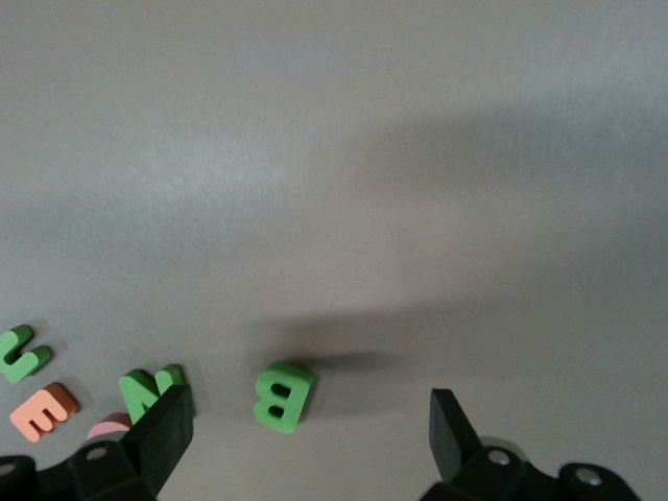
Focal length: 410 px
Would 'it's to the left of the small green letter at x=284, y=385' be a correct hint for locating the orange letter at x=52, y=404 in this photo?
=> yes
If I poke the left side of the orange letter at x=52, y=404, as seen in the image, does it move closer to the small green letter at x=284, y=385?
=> yes
